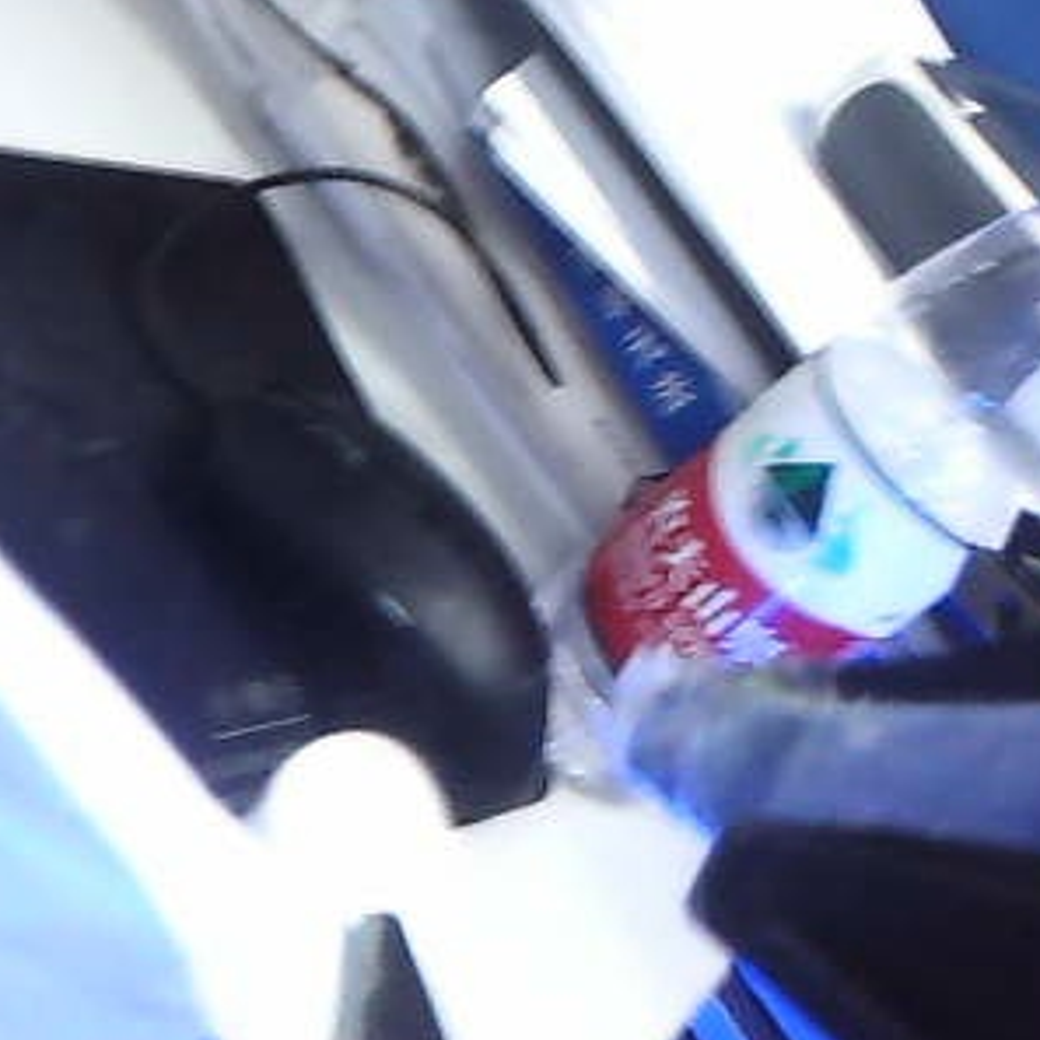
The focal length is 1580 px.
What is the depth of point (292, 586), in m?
0.37
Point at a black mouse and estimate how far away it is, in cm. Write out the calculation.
Position in the image: (369, 572)
Edge pixels: (253, 397), (523, 802)
Span in pixels = √((523 - 253)² + (802 - 397)²) = 487 px
Physical span ≈ 11.9 cm
Distance = focal length × physical span / span in pixels = 1580 × 11.9 / 487 = 38.6 cm
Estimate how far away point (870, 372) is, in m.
0.37
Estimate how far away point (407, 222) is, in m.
0.50
